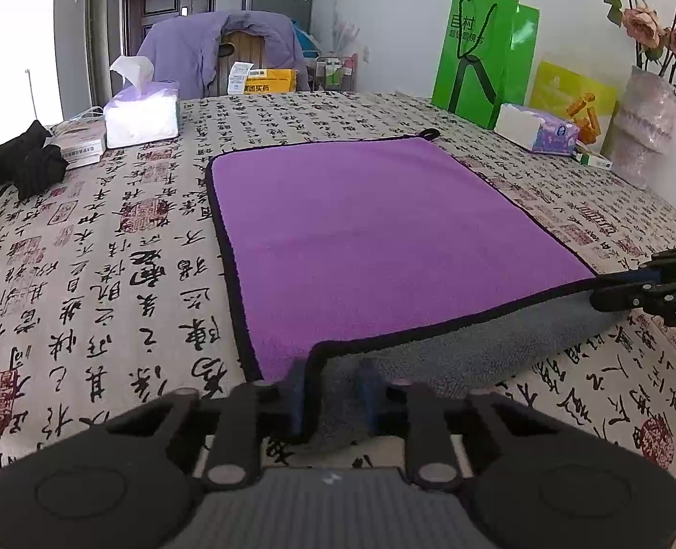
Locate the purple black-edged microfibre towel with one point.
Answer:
(384, 234)

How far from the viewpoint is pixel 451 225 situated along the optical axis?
0.968ft

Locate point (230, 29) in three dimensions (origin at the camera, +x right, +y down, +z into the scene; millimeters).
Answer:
(-311, -718, 846)

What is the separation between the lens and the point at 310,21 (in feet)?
8.357

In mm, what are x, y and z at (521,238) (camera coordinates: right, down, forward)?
(165, -33, 296)

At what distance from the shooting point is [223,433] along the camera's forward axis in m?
0.070

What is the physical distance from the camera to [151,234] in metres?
0.256

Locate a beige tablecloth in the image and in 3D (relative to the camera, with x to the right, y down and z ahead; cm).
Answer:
(94,268), at (-17.6, -0.5, 21.9)

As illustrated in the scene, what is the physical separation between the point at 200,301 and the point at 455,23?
28.50 inches

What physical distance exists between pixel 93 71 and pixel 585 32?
13.327 ft

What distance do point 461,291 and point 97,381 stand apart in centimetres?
22.9

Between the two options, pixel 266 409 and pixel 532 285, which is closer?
pixel 266 409

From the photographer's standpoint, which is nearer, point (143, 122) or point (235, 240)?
point (235, 240)

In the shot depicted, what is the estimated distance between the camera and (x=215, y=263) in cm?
23.7

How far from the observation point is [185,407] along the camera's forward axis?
0.079 meters

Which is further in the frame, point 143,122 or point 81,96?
point 81,96

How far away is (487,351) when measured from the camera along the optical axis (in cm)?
18.2

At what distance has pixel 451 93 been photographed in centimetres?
65.9

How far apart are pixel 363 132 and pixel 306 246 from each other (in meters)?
0.300
